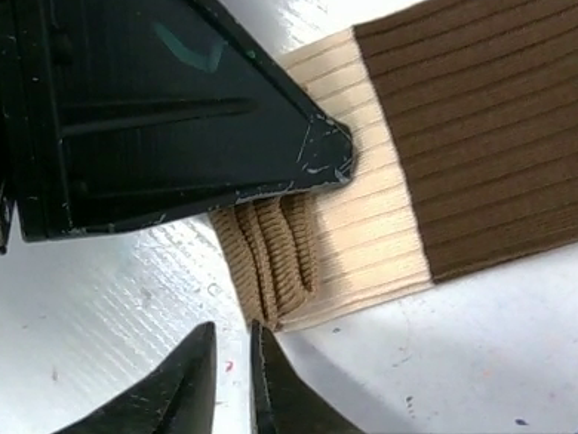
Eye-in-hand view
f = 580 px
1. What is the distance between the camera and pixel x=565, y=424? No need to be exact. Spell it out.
Six inches.
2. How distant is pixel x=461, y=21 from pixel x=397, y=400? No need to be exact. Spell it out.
Four inches.
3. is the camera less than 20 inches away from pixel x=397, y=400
Yes.
